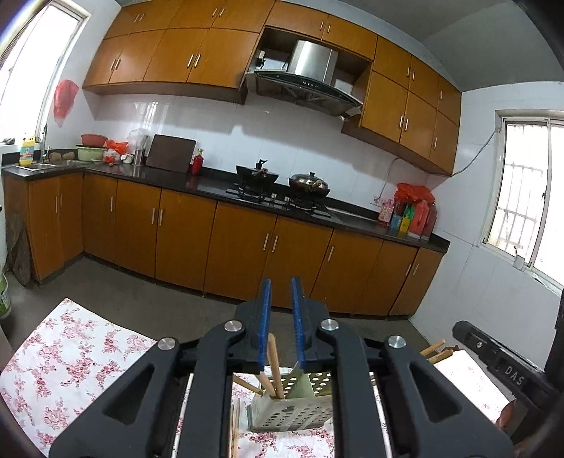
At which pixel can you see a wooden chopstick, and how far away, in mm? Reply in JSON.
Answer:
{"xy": [273, 359], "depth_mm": 151}

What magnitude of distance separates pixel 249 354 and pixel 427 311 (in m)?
2.18

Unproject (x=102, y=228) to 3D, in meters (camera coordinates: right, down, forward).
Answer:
(-1.332, -0.005, 1.212)

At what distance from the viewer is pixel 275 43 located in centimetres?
136.1

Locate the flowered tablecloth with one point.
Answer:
[71,352]

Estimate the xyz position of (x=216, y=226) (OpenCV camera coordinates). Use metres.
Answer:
(-0.402, -0.020, 1.313)

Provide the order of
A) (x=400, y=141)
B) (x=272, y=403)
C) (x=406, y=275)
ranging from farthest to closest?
(x=406, y=275)
(x=400, y=141)
(x=272, y=403)

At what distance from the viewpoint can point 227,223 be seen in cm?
131.5

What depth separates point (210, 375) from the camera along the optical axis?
5.2 centimetres

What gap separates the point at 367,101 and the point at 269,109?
811 mm

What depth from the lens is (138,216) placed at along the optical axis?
1.23m

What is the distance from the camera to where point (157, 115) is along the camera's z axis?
1.55m

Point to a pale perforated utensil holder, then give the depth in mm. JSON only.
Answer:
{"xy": [289, 412], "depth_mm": 206}

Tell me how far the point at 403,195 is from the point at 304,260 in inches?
47.94

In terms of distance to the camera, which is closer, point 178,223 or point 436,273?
point 178,223

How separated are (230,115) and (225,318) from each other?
1.59 meters

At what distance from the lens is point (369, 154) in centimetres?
183.9

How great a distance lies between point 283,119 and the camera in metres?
1.69

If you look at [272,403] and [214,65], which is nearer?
[272,403]

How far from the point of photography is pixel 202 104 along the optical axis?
1581 mm
